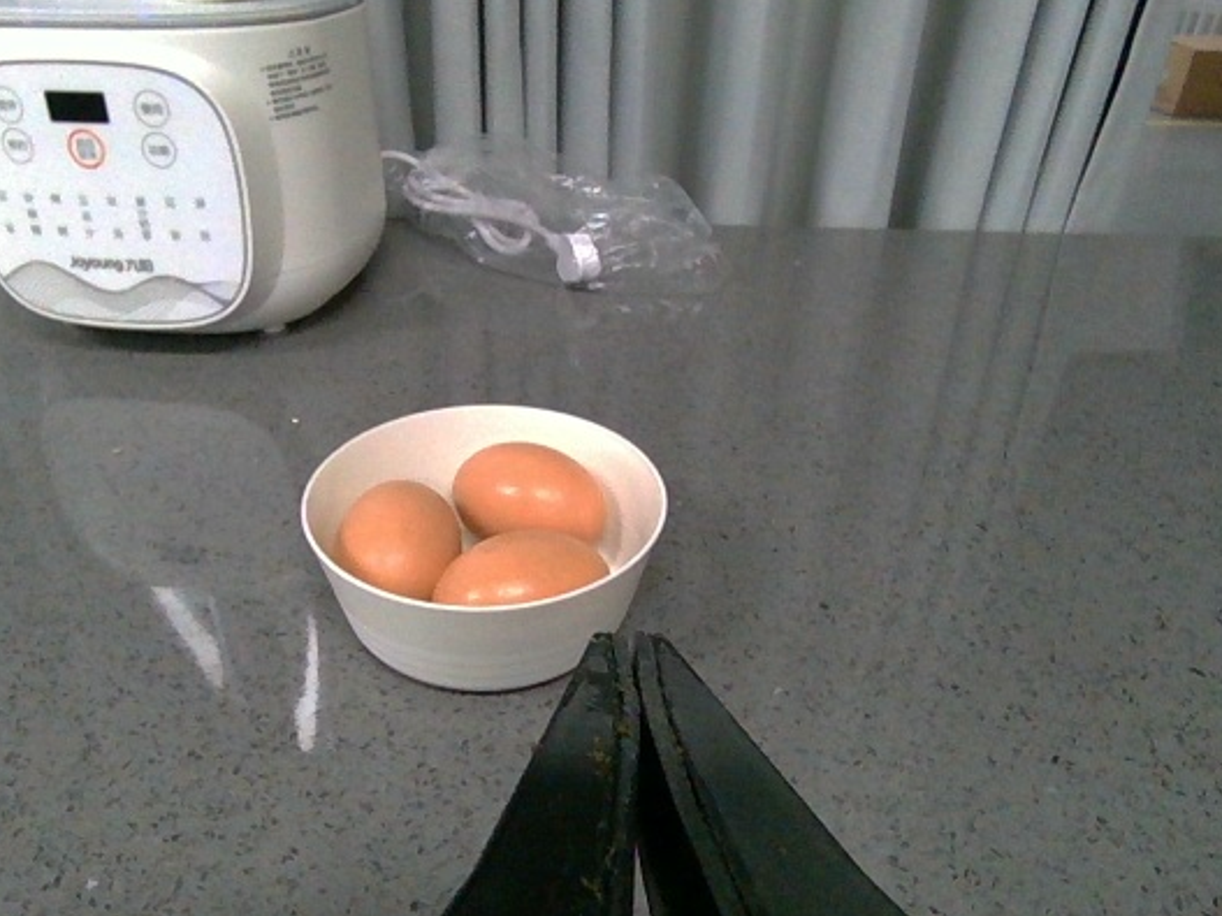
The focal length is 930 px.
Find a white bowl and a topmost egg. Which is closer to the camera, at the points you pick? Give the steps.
White bowl: pixel (532, 643), depth ≈ 26.9 cm
Topmost egg: pixel (515, 485), depth ≈ 32.7 cm
Comparison: 26.9 < 32.7
Closer: white bowl
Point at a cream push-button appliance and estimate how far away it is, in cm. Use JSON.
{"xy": [161, 105], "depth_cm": 42.7}
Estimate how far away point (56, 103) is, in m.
0.431
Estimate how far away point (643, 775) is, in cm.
7.9
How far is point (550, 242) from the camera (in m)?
0.604
